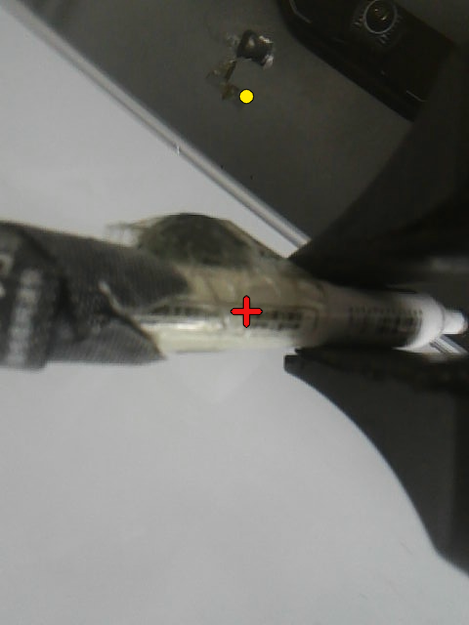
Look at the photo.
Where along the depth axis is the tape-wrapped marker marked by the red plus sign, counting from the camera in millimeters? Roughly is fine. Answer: The distance from the camera to the tape-wrapped marker marked by the red plus sign comes out to 85 millimetres.
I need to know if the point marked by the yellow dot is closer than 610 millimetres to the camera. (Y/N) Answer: N
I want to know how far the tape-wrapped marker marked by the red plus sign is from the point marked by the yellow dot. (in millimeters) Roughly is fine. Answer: The point marked by the yellow dot lies at a distance from the tape-wrapped marker marked by the red plus sign of about 1026 millimetres.
